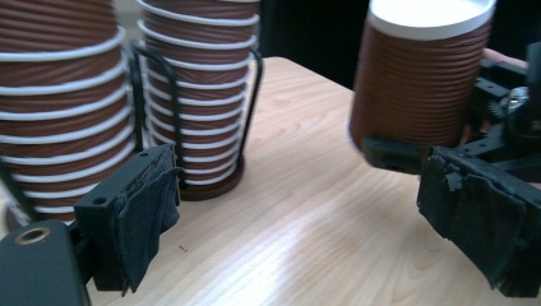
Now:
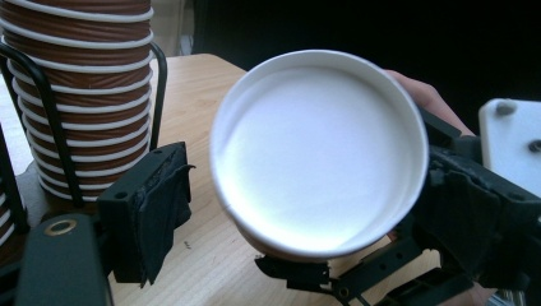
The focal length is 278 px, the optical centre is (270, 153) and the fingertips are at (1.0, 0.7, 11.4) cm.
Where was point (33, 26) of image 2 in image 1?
[169, 31]
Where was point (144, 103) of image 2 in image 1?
[241, 99]
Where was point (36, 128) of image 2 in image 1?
[158, 117]
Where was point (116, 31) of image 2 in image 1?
[230, 33]
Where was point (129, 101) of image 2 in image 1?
[232, 96]
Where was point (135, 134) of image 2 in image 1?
[232, 126]
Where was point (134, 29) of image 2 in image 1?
[243, 32]
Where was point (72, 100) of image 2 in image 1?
[190, 94]
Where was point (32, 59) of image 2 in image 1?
[165, 59]
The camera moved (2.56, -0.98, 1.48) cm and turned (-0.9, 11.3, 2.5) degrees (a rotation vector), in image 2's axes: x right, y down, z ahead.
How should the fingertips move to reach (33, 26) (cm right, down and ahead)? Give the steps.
Match in image 1: (169, 31)
Lens distortion: small
With the camera's turn undone = (169, 31) rotated by (0.9, -11.3, -2.5) degrees = (94, 19)
Disparity in x = 94 - 33 = 61 px
Pixels from centre = 94 - 270 = -176 px
Depth = (focal length * move right - pixels from centre * move ahead) / disparity = (278 * 2.56 - (-176) * 1.48) / 61 = (711.68 - (-260.48)) / 61 = 972.16 / 61 = 15.9 cm
Right of the camera = (x - centre x) * depth / focal length = (33 - 270) * 15.9 / 278 = -13.6 cm
Down from the camera = (y - centre y) * depth / focal length = (26 - 153) * 15.9 / 278 = -7.3 cm
From the fingertips = (right, down, depth) - fingertips = (-13.6, -7.3, 15.9) - (1.0, 0.7, 11.4) = (-14.6, -8.0, 4.5) cm
Would the fingertips close on that exact spot? no
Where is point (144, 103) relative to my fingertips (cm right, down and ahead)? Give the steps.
Match in image 1: (241, 99)
Lens distortion: small
With the camera's turn undone = (241, 99) rotated by (0.9, -11.3, -2.5) degrees = (181, 95)
Disparity in x = 181 - 144 = 37 px
Pixels from centre = 181 - 270 = -89 px
Depth = (focal length * move right - pixels from centre * move ahead) / disparity = (278 * 2.56 - (-89) * 1.48) / 37 = (711.68 - (-131.72)) / 37 = 843.4 / 37 = 22.8 cm
Right of the camera = (x - centre x) * depth / focal length = (144 - 270) * 22.8 / 278 = -10.3 cm
Down from the camera = (y - centre y) * depth / focal length = (103 - 153) * 22.8 / 278 = -4.1 cm
From the fingertips = (right, down, depth) - fingertips = (-10.3, -4.1, 22.8) - (1.0, 0.7, 11.4) = (-11.3, -4.8, 11.4) cm
Would the fingertips close on that exact spot? no
